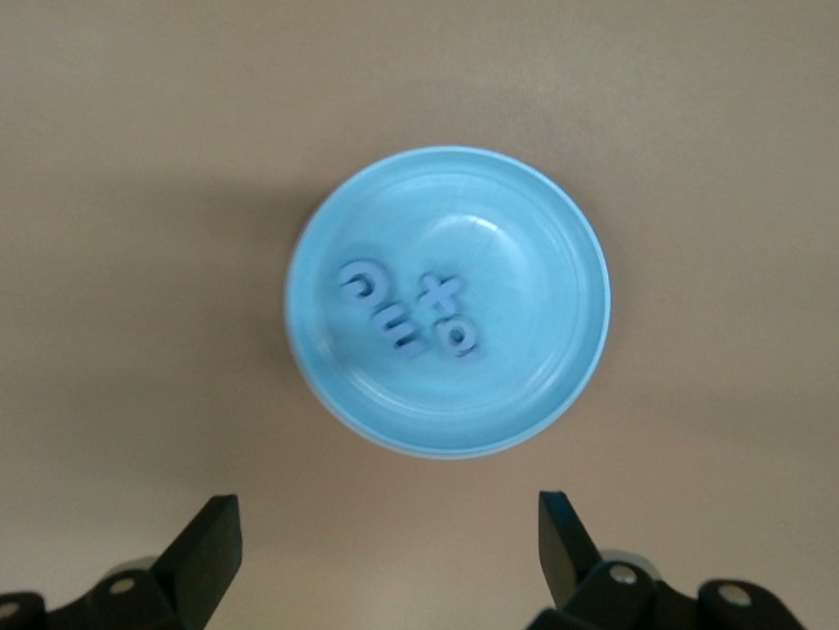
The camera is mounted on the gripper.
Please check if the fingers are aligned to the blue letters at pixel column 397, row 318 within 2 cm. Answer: no
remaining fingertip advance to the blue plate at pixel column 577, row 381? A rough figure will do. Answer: approx. 16 cm
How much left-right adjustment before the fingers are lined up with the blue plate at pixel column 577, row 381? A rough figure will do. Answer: right: 11 cm
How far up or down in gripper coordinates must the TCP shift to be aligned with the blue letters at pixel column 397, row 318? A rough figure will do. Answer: up: 4 cm
